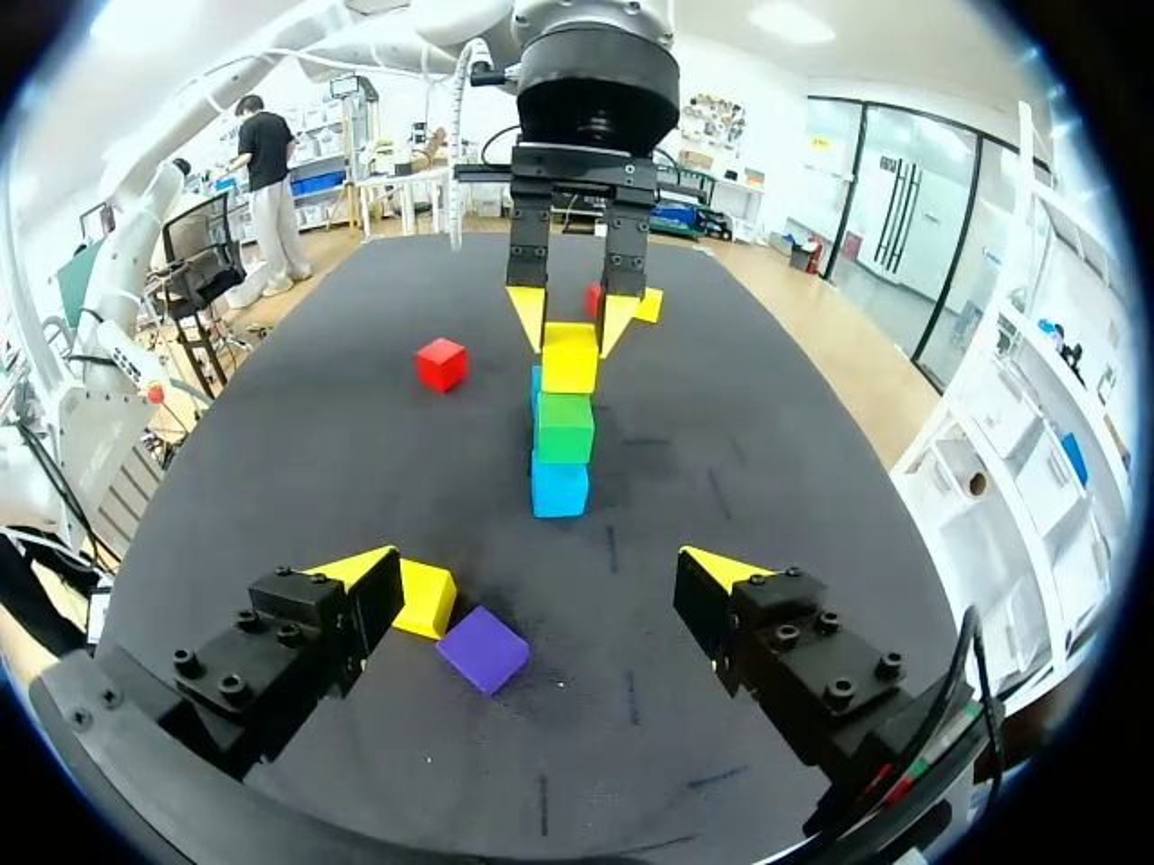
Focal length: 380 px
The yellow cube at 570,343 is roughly 0.029 m across.
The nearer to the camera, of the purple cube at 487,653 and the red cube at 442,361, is the purple cube.
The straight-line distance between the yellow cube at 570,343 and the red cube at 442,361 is 0.127 m.
